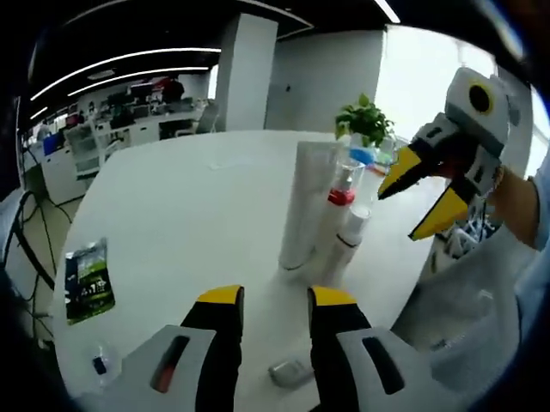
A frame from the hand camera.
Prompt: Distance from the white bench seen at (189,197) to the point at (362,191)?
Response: 494mm

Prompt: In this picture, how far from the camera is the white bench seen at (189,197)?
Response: 382mm

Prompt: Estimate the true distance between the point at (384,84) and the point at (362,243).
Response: 2554mm

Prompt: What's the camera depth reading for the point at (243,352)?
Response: 147mm

